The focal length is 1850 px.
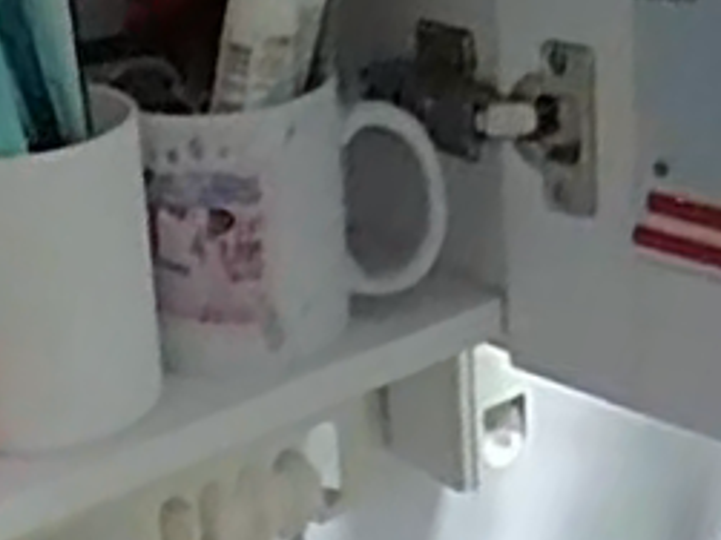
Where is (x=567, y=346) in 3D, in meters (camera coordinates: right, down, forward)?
(0.073, 0.027, 0.667)

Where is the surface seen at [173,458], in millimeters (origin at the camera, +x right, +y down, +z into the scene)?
(-64, 64, 634)

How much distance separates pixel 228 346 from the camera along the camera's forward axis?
0.64m

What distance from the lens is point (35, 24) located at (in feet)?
1.83

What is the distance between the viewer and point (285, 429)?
663 millimetres

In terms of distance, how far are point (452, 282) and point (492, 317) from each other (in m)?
0.02

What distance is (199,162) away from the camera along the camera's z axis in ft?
2.03

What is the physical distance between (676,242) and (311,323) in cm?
12.6

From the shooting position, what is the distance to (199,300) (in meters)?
0.64

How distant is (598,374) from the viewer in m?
0.66

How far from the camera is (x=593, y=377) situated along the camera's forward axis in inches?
26.26

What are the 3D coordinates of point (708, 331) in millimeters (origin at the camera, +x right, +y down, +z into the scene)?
(113, 20, 623)

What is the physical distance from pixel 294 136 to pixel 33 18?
10.9 cm

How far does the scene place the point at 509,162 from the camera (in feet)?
2.18

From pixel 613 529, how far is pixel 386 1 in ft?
0.99

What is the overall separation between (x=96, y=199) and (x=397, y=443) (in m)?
0.21

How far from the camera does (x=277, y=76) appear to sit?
0.62 meters
